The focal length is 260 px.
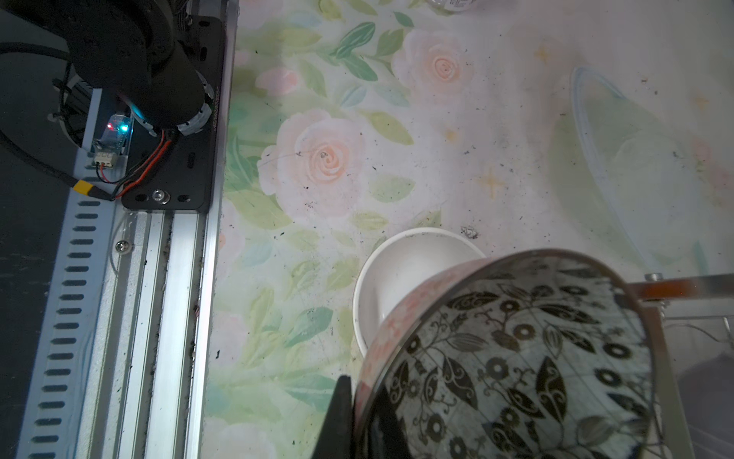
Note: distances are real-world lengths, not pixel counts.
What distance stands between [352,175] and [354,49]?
145mm

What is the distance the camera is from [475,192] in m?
0.27

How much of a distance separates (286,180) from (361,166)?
0.253ft

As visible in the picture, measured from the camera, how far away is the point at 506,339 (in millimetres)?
128

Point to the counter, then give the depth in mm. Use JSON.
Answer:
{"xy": [318, 100], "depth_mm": 275}

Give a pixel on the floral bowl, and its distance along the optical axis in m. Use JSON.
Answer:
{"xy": [517, 358], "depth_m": 0.128}

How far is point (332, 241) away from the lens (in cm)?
24.7

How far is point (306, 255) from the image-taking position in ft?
0.79

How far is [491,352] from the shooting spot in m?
0.13

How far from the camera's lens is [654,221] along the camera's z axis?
0.29 meters

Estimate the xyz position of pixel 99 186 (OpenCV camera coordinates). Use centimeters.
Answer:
(-23.5, -4.9, 23.2)

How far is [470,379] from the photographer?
0.13 meters

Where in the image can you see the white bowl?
[400,274]

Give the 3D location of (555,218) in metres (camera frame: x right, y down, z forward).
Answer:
(0.212, -0.025, 0.278)

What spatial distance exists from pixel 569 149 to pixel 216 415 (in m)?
0.44

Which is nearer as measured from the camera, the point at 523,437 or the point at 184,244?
the point at 523,437

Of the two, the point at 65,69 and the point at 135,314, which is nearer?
the point at 135,314

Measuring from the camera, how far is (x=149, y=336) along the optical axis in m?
0.22

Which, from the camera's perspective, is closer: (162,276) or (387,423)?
(387,423)

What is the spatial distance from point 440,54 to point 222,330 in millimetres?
361
